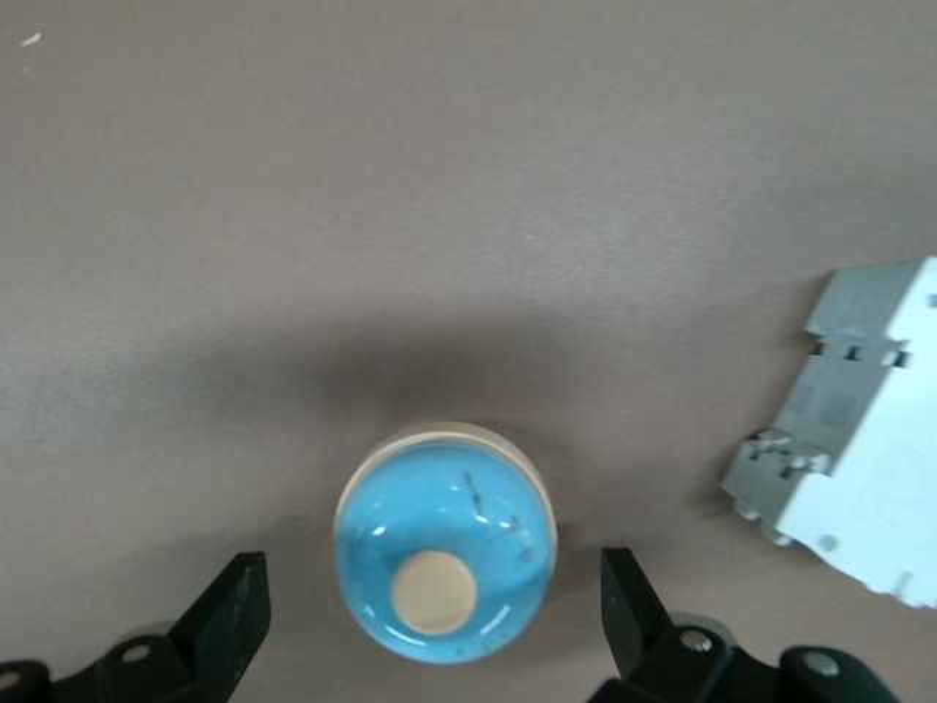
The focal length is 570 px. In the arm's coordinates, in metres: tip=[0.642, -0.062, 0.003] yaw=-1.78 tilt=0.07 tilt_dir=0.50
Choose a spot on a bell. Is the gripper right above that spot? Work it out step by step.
Bell: at (447, 544)
Going straight down, the gripper lands at: (434, 560)
Gap right in the picture ≈ 0.007 m
Gap up in the picture ≈ 0.017 m
Picture right, in the arm's axes = (cos(yaw), sin(yaw)) = (cos(-1.78), sin(-1.78)) = (-0.208, -0.978)
Picture up, in the arm's axes = (-sin(yaw), cos(yaw)) = (0.978, -0.208)
Move = gap right × picture right + gap up × picture up = 0.007 × (-0.208, -0.978) + 0.017 × (0.978, -0.208) = (0.015, -0.010) m
New position = tip + move = (0.642, -0.062) + (0.015, -0.010) = (0.657, -0.072) m
Distance to move = √(0.015² + (-0.010)²) = 0.018 m
Lined up (within 0.02 m)? 0.018 < 0.02, so yes
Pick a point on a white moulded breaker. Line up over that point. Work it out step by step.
White moulded breaker: at (864, 440)
Going straight down, the gripper lands at: (434, 560)
Gap right in the picture ≈ 0.105 m
Gap up in the picture ≈ 0.041 m
Picture right, in the arm's axes = (cos(yaw), sin(yaw)) = (cos(-1.78), sin(-1.78)) = (-0.208, -0.978)
Picture up, in the arm's axes = (-sin(yaw), cos(yaw)) = (0.978, -0.208)
Move = gap right × picture right + gap up × picture up = 0.105 × (-0.208, -0.978) + 0.041 × (0.978, -0.208) = (0.018, -0.111) m
New position = tip + move = (0.642, -0.062) + (0.018, -0.111) = (0.660, -0.173) m
Distance to move = √(0.018² + (-0.111)²) = 0.112 m
Lined up before moving (within 0.02 m)? 0.112 ≥ 0.02, so no
